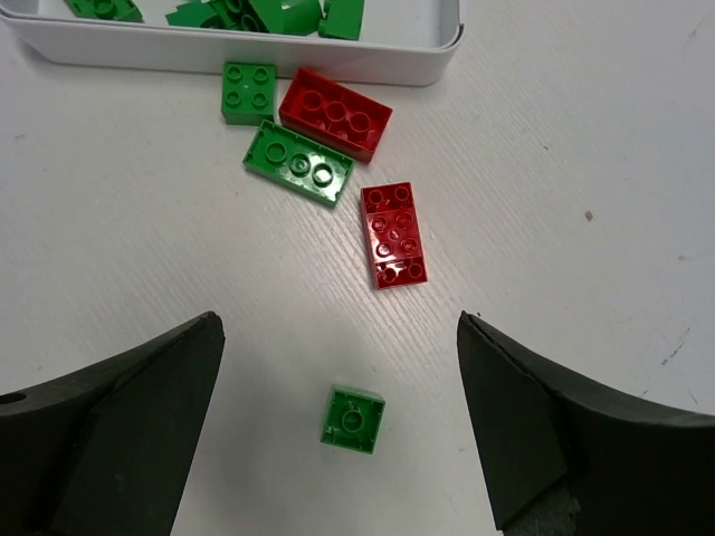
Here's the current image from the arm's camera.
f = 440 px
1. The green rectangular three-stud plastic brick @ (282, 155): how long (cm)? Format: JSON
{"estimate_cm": 6.4}
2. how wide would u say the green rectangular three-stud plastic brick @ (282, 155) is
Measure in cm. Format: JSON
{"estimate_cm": 3.3}
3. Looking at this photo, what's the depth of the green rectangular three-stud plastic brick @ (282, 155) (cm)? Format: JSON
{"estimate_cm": 27.8}
